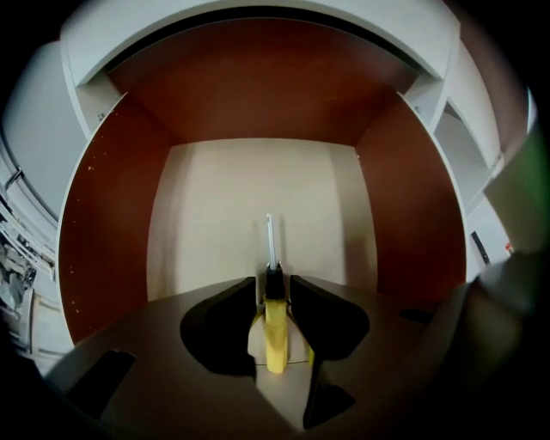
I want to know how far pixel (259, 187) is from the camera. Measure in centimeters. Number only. 13.4
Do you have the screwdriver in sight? Yep.
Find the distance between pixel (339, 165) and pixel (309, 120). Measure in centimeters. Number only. 6.7
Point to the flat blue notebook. Not in frame.
